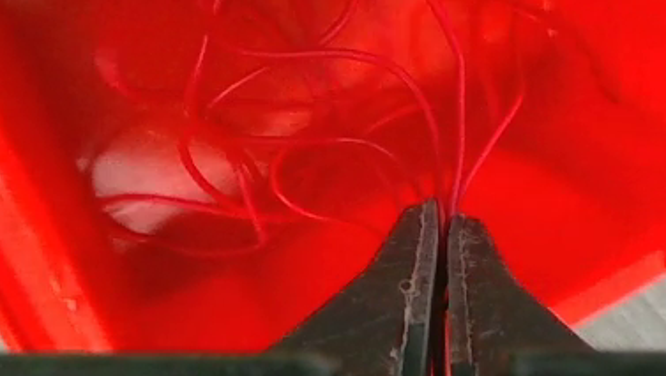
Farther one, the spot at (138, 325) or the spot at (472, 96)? the spot at (472, 96)
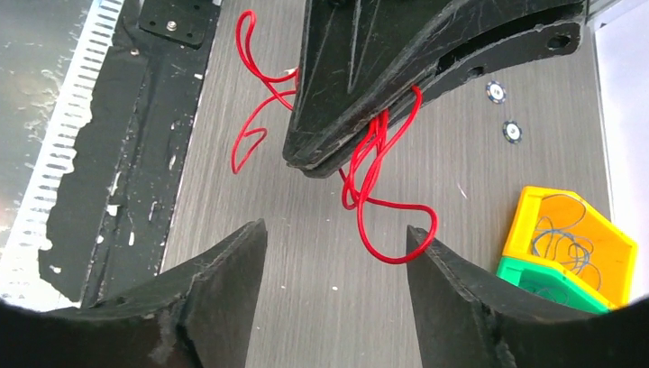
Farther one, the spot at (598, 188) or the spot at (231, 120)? the spot at (598, 188)
